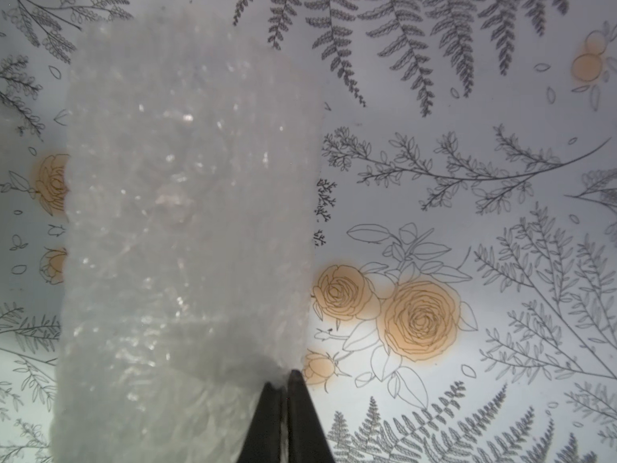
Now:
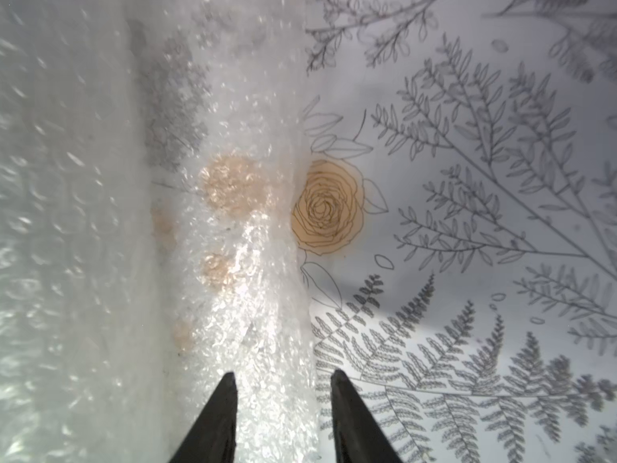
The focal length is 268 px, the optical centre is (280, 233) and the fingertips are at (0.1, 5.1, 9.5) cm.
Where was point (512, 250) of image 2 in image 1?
[566, 369]
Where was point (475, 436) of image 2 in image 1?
out of view
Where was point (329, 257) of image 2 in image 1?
[422, 363]
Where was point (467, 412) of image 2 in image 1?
out of view
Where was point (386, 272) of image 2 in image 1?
[469, 380]
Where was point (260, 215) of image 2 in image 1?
[362, 320]
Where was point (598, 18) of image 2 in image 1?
out of view
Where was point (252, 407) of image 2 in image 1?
out of view
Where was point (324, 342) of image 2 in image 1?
[407, 438]
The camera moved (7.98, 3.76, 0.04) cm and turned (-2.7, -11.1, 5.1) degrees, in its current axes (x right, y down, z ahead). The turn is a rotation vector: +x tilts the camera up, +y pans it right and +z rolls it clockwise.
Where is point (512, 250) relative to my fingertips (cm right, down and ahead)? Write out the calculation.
Match in image 1: (566, 369)
Lens distortion: small
Corrected for the turn = (566, 369) rotated by (2.7, 11.1, -5.1) degrees = (713, 355)
Shift in x = 713 - 512 = 201 px
Pixels from centre = 713 - 280 = 433 px
Depth = (focal length × move right - pixels from centre × move ahead) / shift = (268 × 7.98 - 433 × 0.04) / 201 = (2138.64 - 17.32) / 201 = 2121.32 / 201 = 10.6 cm
Right of the camera = (x - centre x) × depth / focal length = (512 - 280) × 10.6 / 268 = 9.2 cm
Down from the camera = (y - centre y) × depth / focal length = (250 - 233) × 10.6 / 268 = 0.7 cm
Offset = (right, down, depth) - fingertips = (9.2, 0.7, 10.6) - (0.1, 5.1, 9.5) = (9.1, -4.4, 1.1) cm
Would closing now pinch that exact spot? no
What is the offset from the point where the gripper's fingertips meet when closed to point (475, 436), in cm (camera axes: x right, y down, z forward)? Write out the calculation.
Match in image 1: out of view, so can't triangulate
Estimated depth ≈ 11.9 cm
Right of the camera ≈ 8.7 cm
Down from the camera ≈ 8.4 cm
Offset = (right, down, depth) - fingertips = (8.7, 8.4, 11.9) - (0.1, 5.1, 9.5) = (8.6, 3.3, 2.4) cm
Would closing now pinch that exact spot? no
